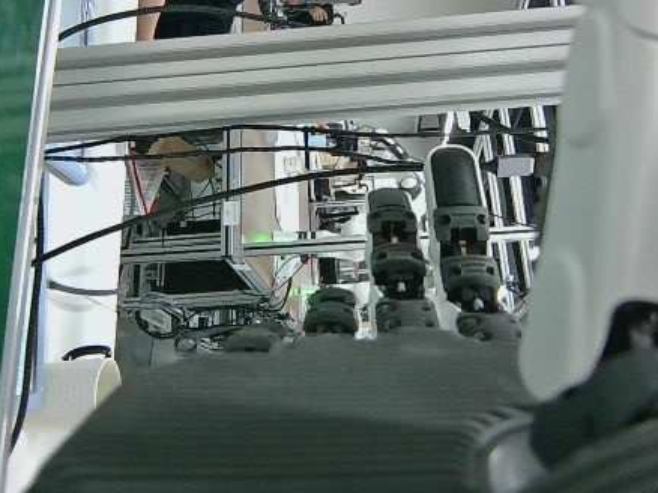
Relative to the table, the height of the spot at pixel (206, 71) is 51 mm.
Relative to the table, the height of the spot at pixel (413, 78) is 179 mm.
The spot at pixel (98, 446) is 113 mm above the table.
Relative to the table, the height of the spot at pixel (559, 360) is 162 mm.
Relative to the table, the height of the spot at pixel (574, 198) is 165 mm.
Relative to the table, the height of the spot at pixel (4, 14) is 0 mm.
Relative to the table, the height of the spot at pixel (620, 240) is 167 mm.
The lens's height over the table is 144 mm.
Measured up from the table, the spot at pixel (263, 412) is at 130 mm.
